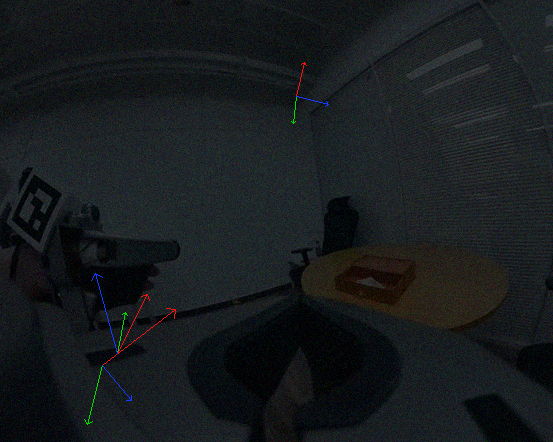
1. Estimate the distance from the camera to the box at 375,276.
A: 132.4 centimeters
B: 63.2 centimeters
B
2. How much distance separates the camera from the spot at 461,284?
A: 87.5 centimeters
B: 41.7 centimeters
B
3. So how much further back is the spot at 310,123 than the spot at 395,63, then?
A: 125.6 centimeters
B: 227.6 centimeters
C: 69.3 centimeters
A
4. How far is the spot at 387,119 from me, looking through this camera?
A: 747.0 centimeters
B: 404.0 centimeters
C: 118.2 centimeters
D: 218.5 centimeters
C
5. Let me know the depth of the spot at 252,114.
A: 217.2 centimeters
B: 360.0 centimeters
A
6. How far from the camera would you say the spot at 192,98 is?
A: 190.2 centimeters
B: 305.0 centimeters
A
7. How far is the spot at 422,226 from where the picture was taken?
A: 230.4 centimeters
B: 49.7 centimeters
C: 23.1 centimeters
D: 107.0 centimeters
D
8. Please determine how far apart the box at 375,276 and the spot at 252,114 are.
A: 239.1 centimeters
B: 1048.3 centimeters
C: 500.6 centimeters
A
